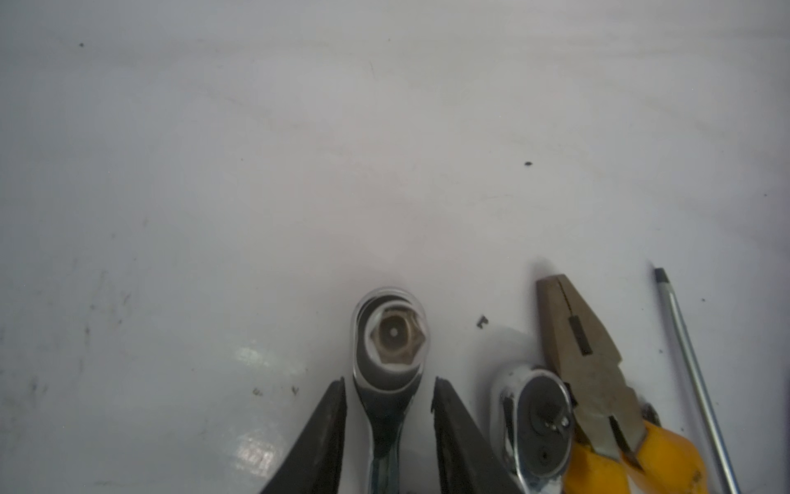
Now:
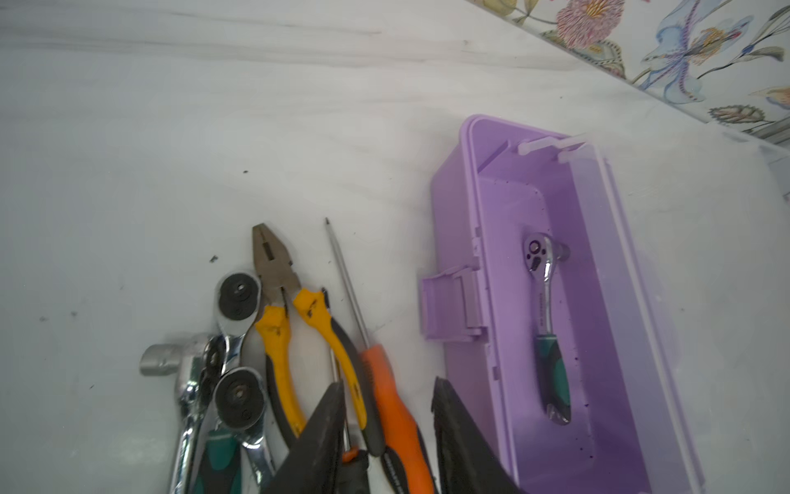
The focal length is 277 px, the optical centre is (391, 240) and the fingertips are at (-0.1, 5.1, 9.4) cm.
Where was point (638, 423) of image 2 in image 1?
out of view
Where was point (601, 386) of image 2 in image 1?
out of view
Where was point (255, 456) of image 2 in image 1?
out of view
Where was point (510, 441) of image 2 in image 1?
out of view
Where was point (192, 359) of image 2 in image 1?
out of view
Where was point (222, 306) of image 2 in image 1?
[521, 441]
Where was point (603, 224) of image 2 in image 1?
out of view
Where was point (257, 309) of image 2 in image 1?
[569, 453]
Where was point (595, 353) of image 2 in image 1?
out of view
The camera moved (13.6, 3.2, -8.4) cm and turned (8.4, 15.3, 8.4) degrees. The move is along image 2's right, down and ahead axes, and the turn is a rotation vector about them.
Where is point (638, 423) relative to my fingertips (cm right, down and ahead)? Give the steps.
Same point in image 1: out of view, so can't triangulate
Depth by eye ≈ 17.2 cm
Right of the camera ≈ 15.4 cm
Down from the camera ≈ 10.7 cm
Offset = (right, down, depth) − fingertips = (15.4, 10.7, 17.2) − (-0.1, 5.1, 9.4) = (15.5, 5.6, 7.8) cm
If I closed now, would that point be between the fingertips? no
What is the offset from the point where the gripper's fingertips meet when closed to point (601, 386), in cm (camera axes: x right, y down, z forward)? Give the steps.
Same point in image 1: out of view, so can't triangulate
Depth by eye ≈ 24.0 cm
Right of the camera ≈ 18.3 cm
Down from the camera ≈ 11.9 cm
Offset = (right, down, depth) − fingertips = (18.3, 11.9, 24.0) − (-0.1, 5.1, 9.4) = (18.4, 6.8, 14.6) cm
If I closed now, would that point be between the fingertips? no
